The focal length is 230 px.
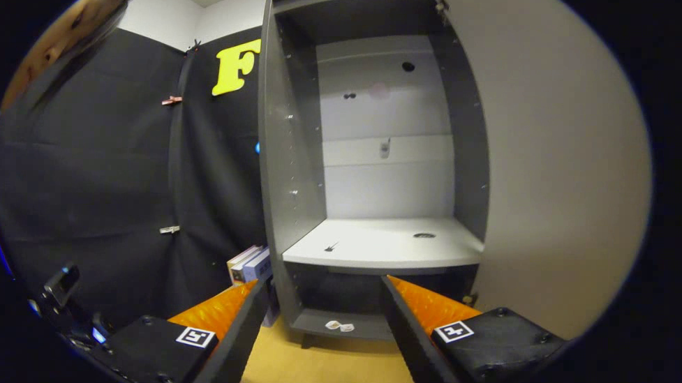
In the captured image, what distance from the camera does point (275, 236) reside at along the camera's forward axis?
0.346 metres

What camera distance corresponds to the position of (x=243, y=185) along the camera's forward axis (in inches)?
32.20

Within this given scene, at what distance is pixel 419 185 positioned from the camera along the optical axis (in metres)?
0.561

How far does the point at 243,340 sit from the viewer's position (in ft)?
0.259

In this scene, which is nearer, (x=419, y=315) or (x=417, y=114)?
(x=419, y=315)

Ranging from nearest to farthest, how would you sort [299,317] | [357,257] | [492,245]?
[492,245] < [357,257] < [299,317]

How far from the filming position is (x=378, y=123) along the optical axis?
1.837 ft

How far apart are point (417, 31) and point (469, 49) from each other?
35.2 centimetres

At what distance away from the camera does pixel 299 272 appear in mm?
439

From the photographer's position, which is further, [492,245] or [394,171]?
[394,171]

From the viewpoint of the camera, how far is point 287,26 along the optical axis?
0.372m

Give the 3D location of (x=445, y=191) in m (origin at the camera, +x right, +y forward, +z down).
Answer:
(0.276, 0.548, 0.003)

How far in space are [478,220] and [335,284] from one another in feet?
1.371

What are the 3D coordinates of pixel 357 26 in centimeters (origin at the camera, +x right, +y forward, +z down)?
(5.7, 44.2, -49.3)

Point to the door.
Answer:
[569, 169]

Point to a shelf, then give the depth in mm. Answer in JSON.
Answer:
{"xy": [387, 245], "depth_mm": 388}

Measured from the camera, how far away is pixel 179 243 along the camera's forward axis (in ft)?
2.749

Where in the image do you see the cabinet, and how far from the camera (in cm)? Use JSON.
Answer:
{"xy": [290, 155], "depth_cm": 40.7}

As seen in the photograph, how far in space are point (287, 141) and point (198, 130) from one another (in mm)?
694

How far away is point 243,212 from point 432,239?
0.710m
